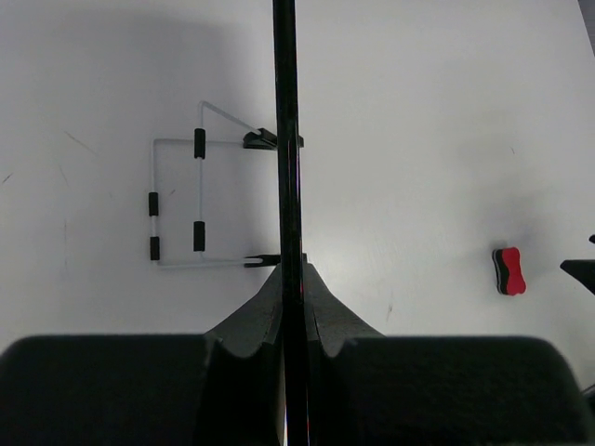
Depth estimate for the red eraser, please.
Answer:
54.9 centimeters
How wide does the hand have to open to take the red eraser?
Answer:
3.6 centimeters
